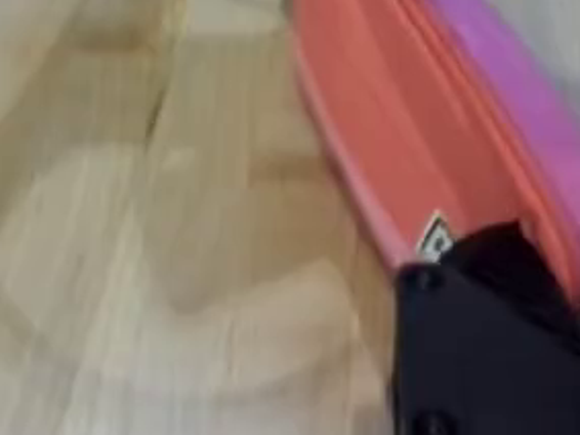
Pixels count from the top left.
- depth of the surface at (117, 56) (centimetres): 34.1
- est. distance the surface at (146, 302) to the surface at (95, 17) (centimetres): 14.6
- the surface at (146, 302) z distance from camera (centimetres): 28.3
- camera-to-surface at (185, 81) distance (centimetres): 33.2
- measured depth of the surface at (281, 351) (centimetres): 27.1
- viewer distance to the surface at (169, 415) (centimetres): 26.3
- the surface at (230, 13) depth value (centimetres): 35.1
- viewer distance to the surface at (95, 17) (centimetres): 35.2
